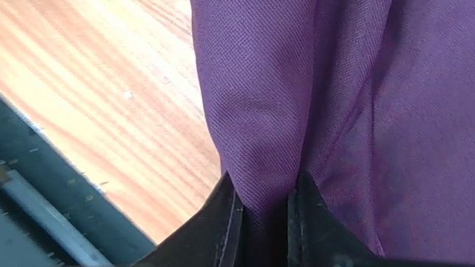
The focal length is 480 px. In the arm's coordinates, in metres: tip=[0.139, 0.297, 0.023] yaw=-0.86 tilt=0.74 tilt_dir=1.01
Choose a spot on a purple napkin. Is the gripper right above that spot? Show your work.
Purple napkin: pixel (469, 21)
Going straight down, the gripper lands at: (272, 174)
Gap right in the picture ≈ 0.059 m
Gap up in the picture ≈ 0.049 m
Picture right, in the arm's axes = (cos(yaw), sin(yaw)) = (cos(-0.86), sin(-0.86)) = (0.652, -0.758)
Picture up, in the arm's axes = (-sin(yaw), cos(yaw)) = (0.758, 0.652)
Move = gap right · picture right + gap up · picture up = 0.059 · (0.652, -0.758) + 0.049 · (0.758, 0.652) = (0.076, -0.013) m
New position = tip + move = (0.139, 0.297) + (0.076, -0.013) = (0.215, 0.284) m
Length of the move = √(0.076² + (-0.013)²) = 0.077 m
Lined up (within 0.02 m)? 0.077 ≥ 0.02, so no
